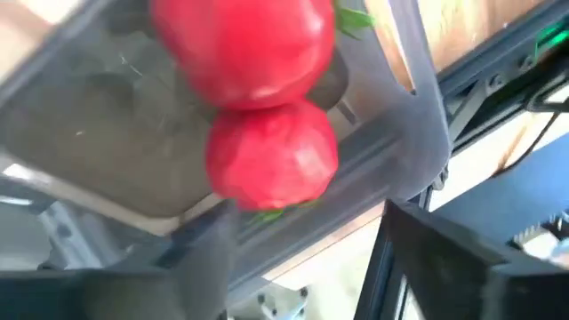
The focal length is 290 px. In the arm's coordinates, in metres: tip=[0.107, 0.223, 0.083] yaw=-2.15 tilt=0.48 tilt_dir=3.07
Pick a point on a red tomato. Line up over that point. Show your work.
Red tomato: at (271, 154)
Spot straight below the gripper: (306, 182)
Offset right in the picture ≈ -0.013 m
Offset up in the picture ≈ 0.014 m
Picture right, in the arm's axes = (cos(yaw), sin(yaw)) = (cos(-2.15), sin(-2.15)) = (-0.547, -0.837)
Picture up, in the arm's axes = (-sin(yaw), cos(yaw)) = (0.837, -0.547)
Move = offset right × picture right + offset up × picture up = -0.013 × (-0.547, -0.837) + 0.014 × (0.837, -0.547) = (0.019, 0.003) m
Target = tip + move = (0.107, 0.223) + (0.019, 0.003) = (0.126, 0.226) m
Distance to move = √(0.019² + 0.003²) = 0.019 m
Lined up to begin with (within 0.02 m)? 0.019 < 0.02, so yes
